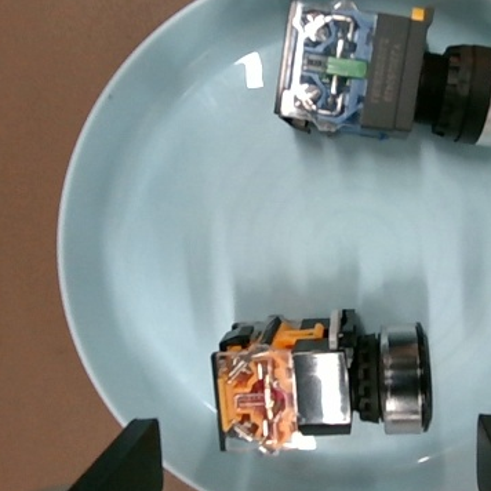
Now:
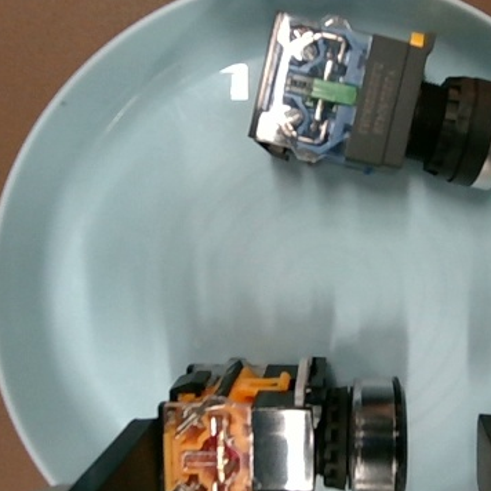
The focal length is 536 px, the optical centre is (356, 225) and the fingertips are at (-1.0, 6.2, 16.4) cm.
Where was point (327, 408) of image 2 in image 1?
[359, 351]
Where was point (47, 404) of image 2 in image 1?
[116, 363]
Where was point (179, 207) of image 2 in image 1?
[216, 183]
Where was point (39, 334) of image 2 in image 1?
[104, 304]
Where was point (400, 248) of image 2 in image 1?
[416, 206]
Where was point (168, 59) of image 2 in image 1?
[197, 51]
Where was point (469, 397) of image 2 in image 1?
[487, 339]
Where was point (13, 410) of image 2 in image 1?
[91, 372]
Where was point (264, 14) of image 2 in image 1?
[279, 3]
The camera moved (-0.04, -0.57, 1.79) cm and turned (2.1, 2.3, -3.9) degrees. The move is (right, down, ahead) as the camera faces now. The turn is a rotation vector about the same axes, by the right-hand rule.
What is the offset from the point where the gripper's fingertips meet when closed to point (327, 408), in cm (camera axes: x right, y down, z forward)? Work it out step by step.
Same point in image 1: (359, 351)
Lens distortion: small
With the camera's turn undone = (359, 351) rotated by (-2.1, -2.3, 3.9) degrees = (328, 371)
Parallax in y = 371 − 408 = -37 px
Pixels from centre = 371 − 225 = 146 px
Depth = (focal length × move down − pixels from centre × move ahead) ÷ parallax = (536 × (-0.57) − 146 × 1.79) ÷ (-37) = (-305.52 − 261.34) ÷ (-37) = -566.86 ÷ (-37) = 15.3 cm
Right of the camera = (x − centre x) × depth ÷ focal length = (327 − 356) × 15.3 ÷ 536 = -0.8 cm
Down from the camera = (y − centre y) × depth ÷ focal length = (408 − 225) × 15.3 ÷ 536 = 5.2 cm
From the fingertips = (right, down, depth) − fingertips = (-0.8, 5.2, 15.3) − (-1.0, 6.2, 16.4) = (0.2, -1.0, -1.1) cm
Between the fingers? maybe
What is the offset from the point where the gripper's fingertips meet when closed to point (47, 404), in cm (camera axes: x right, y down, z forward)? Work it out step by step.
Same point in image 1: (116, 363)
Lens distortion: small
With the camera's turn undone = (116, 363) rotated by (-2.1, -2.3, 3.9) degrees = (77, 369)
Parallax in y = 369 − 404 = -35 px
Pixels from centre = 369 − 225 = 144 px
Depth = (focal length × move down − pixels from centre × move ahead) ÷ parallax = (536 × (-0.57) − 144 × 1.79) ÷ (-35) = (-305.52 − 257.76) ÷ (-35) = -563.28 ÷ (-35) = 16.1 cm
Right of the camera ≈ -9.4 cm
Down from the camera ≈ 5.5 cm
From the fingertips = (right, down, depth) − fingertips = (-9.4, 5.5, 16.1) − (-1.0, 6.2, 16.4) = (-8.4, -0.7, -0.3) cm
Between the fingers? no
